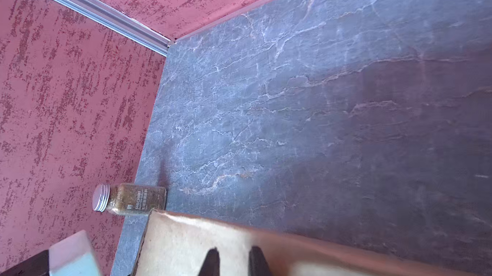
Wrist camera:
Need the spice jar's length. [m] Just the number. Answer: 0.120
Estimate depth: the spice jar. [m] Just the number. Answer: 0.411
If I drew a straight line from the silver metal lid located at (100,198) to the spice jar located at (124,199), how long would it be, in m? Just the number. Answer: 0.037
